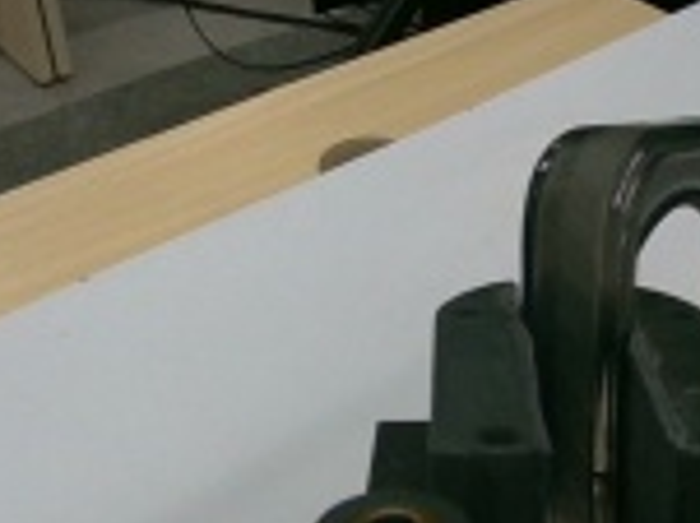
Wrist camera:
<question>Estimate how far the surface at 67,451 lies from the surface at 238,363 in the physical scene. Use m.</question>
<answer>I get 0.064 m.</answer>
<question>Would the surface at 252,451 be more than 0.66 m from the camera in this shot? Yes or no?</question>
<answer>No</answer>
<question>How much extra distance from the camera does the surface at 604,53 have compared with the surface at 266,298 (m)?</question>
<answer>0.141 m more distance.</answer>
